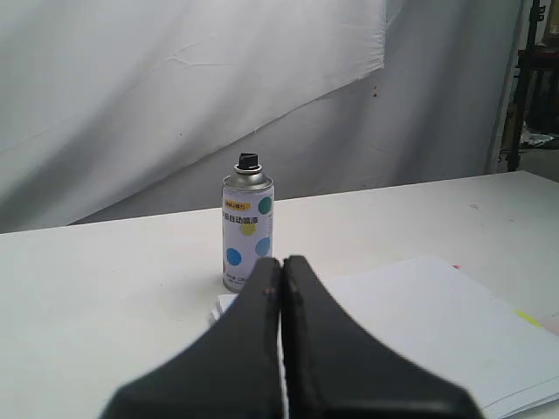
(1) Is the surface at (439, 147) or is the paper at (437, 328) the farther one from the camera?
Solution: the surface at (439, 147)
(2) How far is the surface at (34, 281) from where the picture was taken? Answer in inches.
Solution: 20.6 in
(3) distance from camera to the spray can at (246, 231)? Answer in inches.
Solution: 18.9 in
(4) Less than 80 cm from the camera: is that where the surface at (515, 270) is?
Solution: yes
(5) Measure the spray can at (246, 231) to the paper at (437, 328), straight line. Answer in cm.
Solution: 22.6 cm
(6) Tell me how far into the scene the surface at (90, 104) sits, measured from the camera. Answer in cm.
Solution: 82.3 cm
